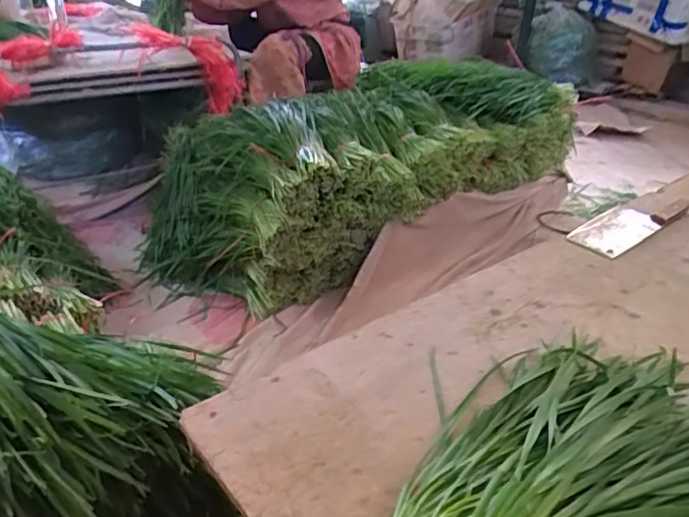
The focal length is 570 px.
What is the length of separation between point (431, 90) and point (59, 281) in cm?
104.8

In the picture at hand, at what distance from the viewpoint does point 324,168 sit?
49.22 inches

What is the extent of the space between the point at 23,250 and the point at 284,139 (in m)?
0.599

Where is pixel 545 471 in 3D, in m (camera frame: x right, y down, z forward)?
(0.153, 0.162, 0.437)

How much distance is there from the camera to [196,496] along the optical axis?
0.808 meters

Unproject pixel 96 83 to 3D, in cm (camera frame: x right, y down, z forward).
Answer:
(-67.0, -47.3, 155.0)

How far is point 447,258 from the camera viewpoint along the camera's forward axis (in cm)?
156.3

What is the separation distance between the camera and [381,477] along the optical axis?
52.6 cm

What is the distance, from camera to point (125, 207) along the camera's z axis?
1.796 metres

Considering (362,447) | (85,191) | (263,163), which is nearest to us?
(362,447)

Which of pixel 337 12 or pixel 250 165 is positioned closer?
pixel 250 165

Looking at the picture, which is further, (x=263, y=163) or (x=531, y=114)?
(x=531, y=114)

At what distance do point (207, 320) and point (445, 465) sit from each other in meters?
0.944

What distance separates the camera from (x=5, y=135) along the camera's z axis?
5.948ft

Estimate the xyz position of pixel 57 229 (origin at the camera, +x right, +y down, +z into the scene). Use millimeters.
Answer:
(-674, -69, 1350)

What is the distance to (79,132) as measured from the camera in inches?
83.34

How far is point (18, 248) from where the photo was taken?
118.5 cm

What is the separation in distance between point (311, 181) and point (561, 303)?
0.648 m

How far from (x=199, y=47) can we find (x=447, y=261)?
93.1 cm

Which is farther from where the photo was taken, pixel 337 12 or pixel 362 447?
pixel 337 12

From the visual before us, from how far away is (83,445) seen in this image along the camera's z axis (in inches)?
26.24

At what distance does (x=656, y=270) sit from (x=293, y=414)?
1.970 ft

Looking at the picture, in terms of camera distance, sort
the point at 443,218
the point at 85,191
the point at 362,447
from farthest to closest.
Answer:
the point at 85,191
the point at 443,218
the point at 362,447
